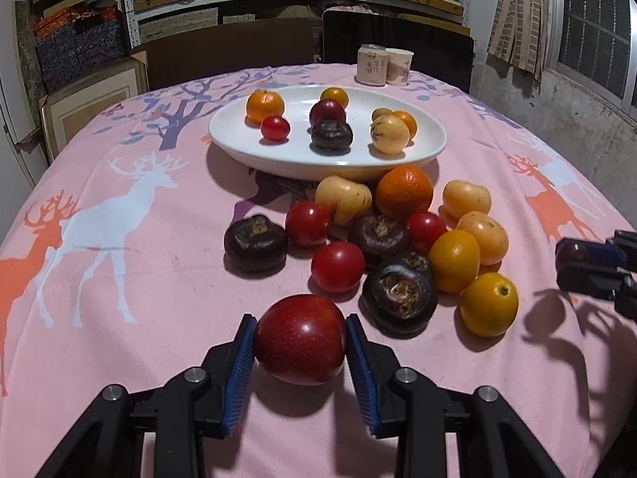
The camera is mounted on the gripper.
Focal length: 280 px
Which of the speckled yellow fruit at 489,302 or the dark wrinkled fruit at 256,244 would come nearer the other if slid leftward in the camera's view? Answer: the speckled yellow fruit
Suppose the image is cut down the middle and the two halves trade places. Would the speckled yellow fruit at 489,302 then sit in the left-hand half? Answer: yes
